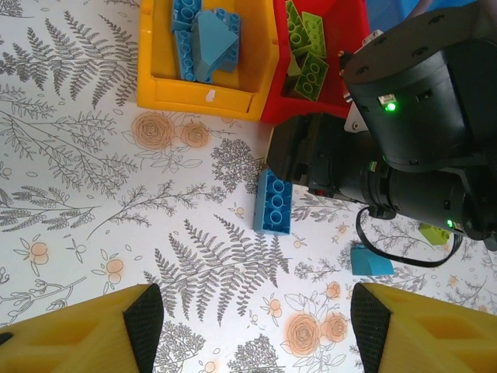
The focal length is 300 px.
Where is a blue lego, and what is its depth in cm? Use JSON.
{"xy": [273, 202], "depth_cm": 30.6}
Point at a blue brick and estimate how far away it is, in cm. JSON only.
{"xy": [182, 23], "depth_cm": 30.4}
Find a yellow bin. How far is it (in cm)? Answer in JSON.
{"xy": [237, 95], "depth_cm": 29.0}
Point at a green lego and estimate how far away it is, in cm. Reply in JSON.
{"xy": [313, 22], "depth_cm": 39.5}
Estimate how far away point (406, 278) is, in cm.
37.6
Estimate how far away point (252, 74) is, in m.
0.309
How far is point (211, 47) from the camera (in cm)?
27.4
